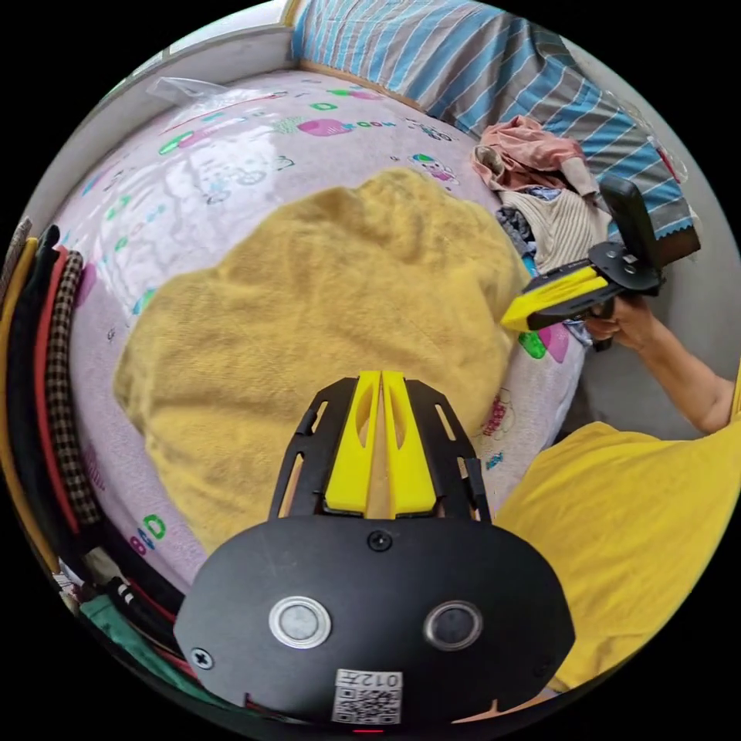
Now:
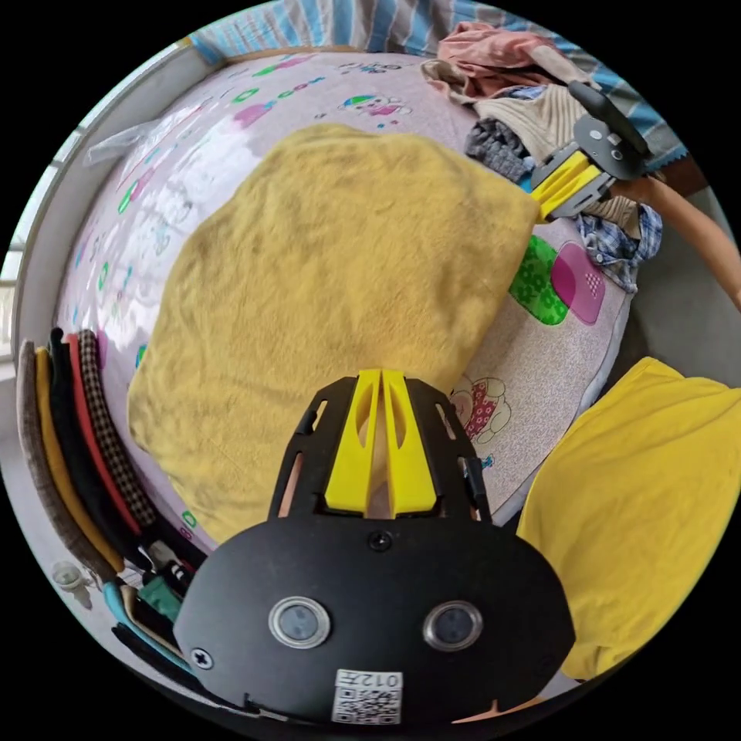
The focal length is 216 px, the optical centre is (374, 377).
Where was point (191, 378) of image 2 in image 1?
[273, 321]
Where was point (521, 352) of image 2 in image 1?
[519, 373]
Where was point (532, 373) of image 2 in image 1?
[526, 390]
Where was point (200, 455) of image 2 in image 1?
[251, 419]
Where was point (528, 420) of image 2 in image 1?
[524, 424]
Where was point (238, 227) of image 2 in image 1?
[361, 213]
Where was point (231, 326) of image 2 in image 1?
[348, 286]
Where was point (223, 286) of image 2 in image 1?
[344, 250]
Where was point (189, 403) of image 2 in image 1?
[259, 348]
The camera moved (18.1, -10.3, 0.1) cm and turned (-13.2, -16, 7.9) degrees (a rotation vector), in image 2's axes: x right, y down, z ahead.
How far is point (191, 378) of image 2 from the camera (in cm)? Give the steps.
Match in image 1: (273, 321)
Lens distortion: too large to triangulate
Depth by eye ≈ 22.5 cm
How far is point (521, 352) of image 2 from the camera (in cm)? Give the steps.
Match in image 1: (519, 373)
Lens distortion: too large to triangulate
Depth by eye ≈ 29.6 cm
